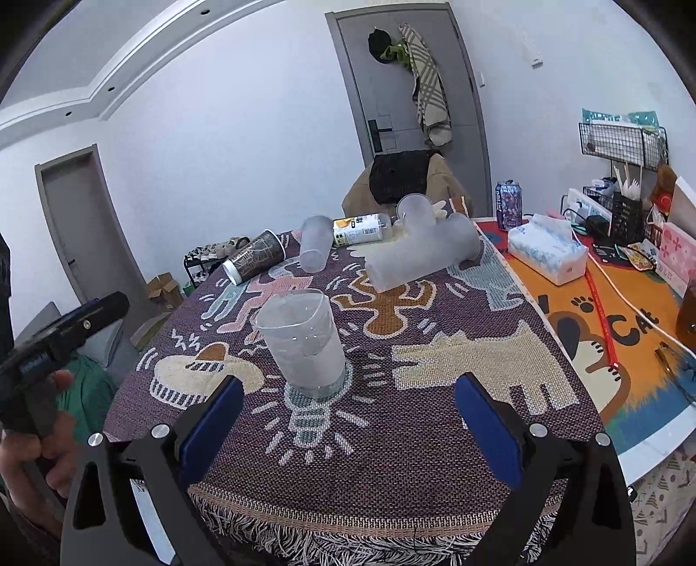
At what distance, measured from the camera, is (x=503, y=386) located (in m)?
0.224

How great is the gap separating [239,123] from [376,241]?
1732 millimetres

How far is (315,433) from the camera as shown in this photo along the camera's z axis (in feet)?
0.779

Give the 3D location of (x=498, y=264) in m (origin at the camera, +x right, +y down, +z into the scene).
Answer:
(0.260, -0.059, 0.407)

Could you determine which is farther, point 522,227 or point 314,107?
point 314,107

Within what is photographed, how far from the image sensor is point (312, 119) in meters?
1.544

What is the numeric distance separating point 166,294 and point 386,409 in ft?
9.200

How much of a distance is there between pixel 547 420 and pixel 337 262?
47.9cm

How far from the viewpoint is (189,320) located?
47.7 centimetres

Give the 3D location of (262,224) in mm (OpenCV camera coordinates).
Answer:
(-681, -585, 2002)

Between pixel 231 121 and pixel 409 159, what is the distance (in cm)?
146.0

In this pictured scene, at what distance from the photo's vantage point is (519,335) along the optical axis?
0.880 ft

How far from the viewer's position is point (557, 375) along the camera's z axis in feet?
0.664

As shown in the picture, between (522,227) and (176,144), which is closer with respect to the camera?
(522,227)

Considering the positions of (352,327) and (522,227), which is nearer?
(352,327)

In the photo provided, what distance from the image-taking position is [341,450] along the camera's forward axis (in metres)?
0.215

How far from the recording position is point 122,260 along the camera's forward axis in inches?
79.27

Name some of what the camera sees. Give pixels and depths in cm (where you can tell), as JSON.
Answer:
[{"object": "brown patterned paper cup", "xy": [255, 257], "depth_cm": 57.8}, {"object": "frosted cup", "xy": [424, 257], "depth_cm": 40.3}, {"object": "orange mat", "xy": [587, 314]}, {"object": "bench", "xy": [435, 436], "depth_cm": 20.7}, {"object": "tissue box", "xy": [548, 250], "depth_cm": 33.2}, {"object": "yellow-and-white can", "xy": [361, 229], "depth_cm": 59.0}]
